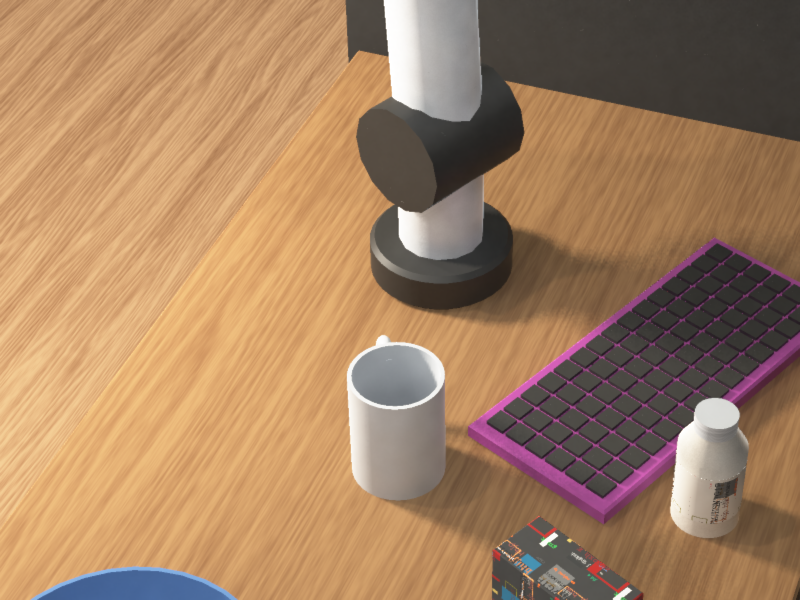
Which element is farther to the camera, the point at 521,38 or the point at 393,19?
the point at 521,38

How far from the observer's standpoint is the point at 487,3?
1695 mm

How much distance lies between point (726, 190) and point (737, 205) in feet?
0.07

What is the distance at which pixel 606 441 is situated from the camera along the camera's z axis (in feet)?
4.46

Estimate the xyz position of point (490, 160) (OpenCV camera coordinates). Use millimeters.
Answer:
(70, -108, 1442)

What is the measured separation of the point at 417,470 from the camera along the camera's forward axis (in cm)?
132.8

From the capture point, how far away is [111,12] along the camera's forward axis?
3182 millimetres

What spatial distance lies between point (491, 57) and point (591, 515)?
558 mm

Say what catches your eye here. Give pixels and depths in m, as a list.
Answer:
- keyboard [647, 379]: 1.408 m

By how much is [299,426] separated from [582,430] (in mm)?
212

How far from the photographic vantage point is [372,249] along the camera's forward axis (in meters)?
1.51

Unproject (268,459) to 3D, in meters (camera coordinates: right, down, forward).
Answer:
(-0.097, 0.118, 1.377)

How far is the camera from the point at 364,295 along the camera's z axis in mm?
1515

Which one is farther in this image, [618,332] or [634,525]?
[618,332]

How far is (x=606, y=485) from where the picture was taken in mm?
1327

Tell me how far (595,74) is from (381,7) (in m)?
0.21

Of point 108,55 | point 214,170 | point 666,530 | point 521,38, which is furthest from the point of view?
point 108,55

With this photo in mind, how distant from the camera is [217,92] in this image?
9.822ft
